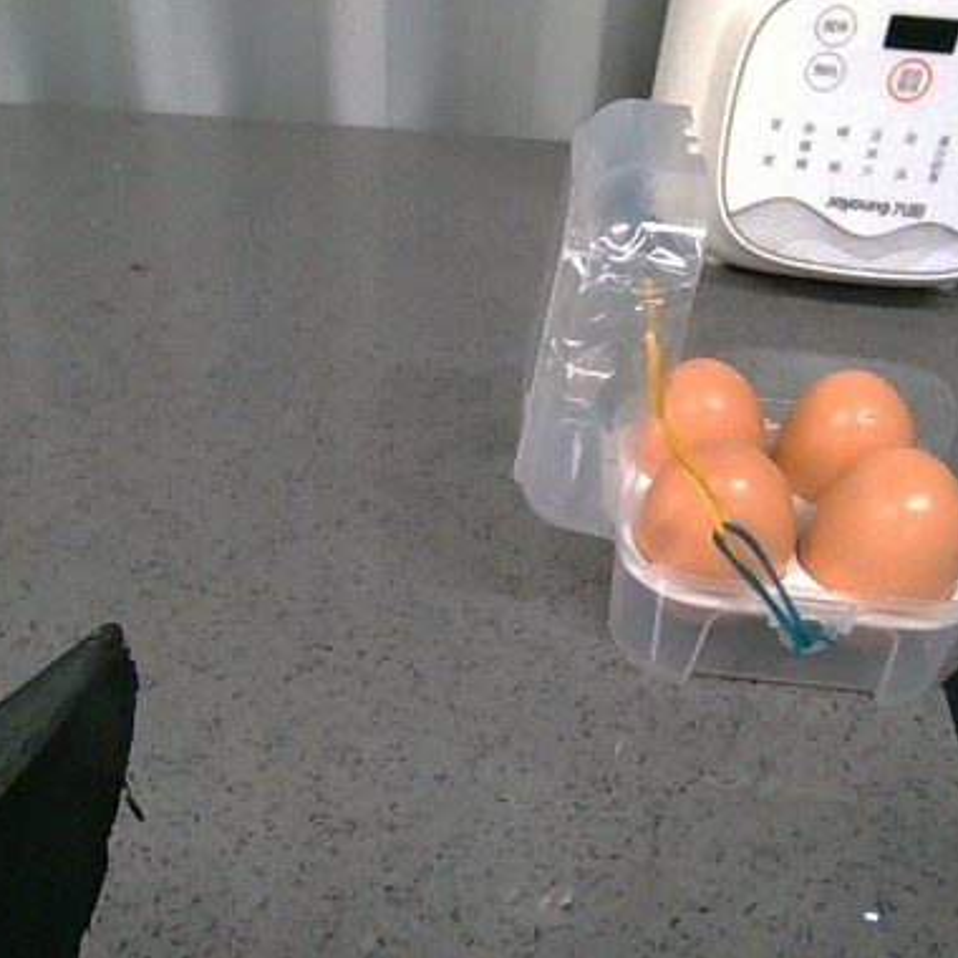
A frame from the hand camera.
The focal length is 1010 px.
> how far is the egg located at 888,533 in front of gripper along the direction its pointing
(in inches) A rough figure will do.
6 inches.
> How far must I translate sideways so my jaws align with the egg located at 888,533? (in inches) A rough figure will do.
4 inches to the right.
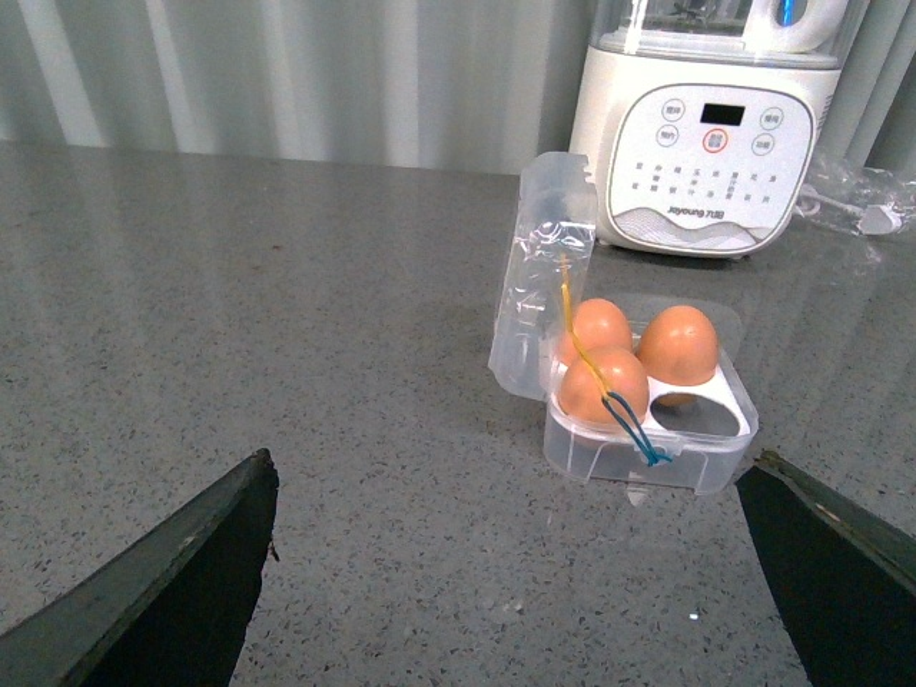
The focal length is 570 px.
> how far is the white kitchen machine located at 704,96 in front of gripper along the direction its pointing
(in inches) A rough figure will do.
16 inches.
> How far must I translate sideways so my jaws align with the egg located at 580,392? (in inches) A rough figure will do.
2 inches to the right.
